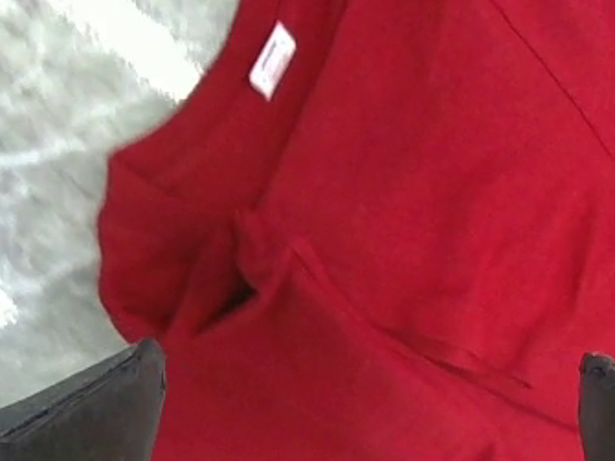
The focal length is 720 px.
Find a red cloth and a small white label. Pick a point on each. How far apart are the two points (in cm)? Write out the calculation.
Red cloth: pixel (483, 188), depth ≈ 35.9 cm
Small white label: pixel (276, 56), depth ≈ 29.9 cm
Difference in the image plane ≈ 10.5 cm
Depth difference = 35.9 − 29.9 = 6.0 cm
Straight-line distance = √(difference in the image plane² + depth difference²) = √(10.5² + 6.0²) = 12.1 cm
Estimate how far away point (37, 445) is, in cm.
9.7
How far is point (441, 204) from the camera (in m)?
0.352
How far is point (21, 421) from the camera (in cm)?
9.9
